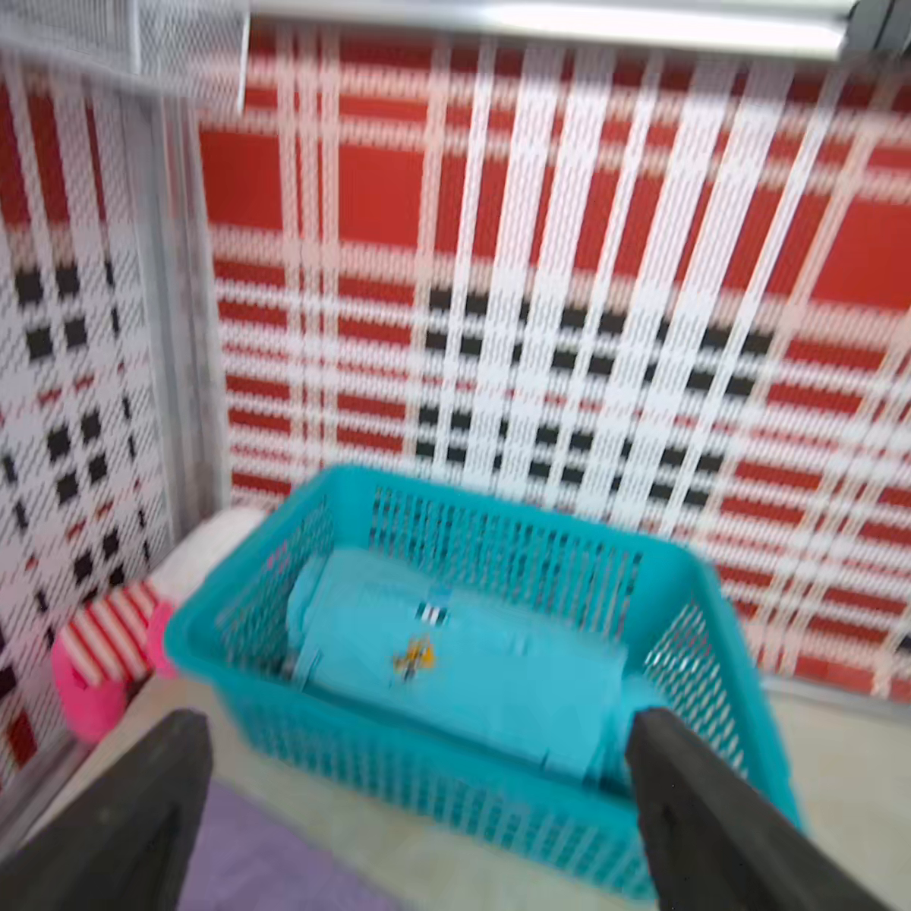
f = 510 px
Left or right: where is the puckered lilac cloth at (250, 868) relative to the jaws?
left

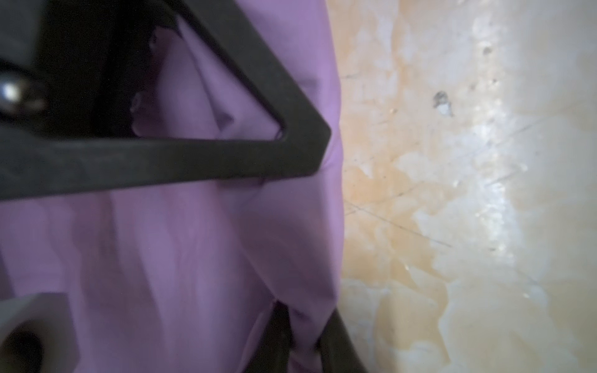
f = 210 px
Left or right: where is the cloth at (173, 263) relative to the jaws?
left

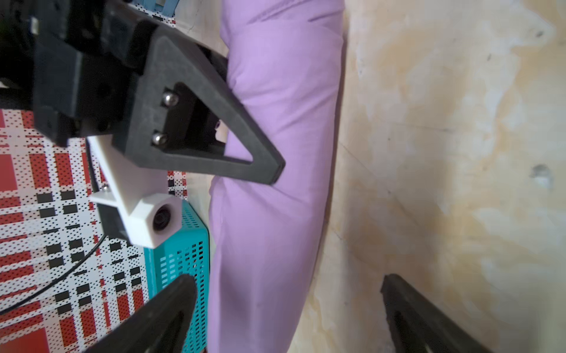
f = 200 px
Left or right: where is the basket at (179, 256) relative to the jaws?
left

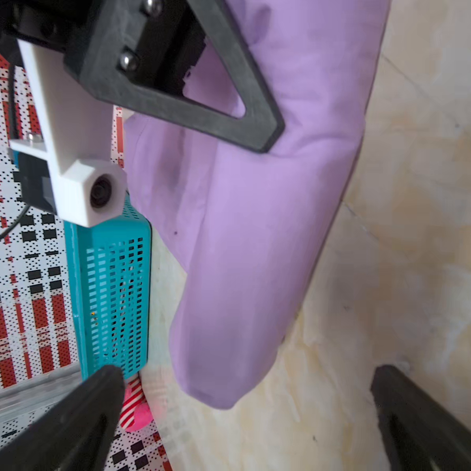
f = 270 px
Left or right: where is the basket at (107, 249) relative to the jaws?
left

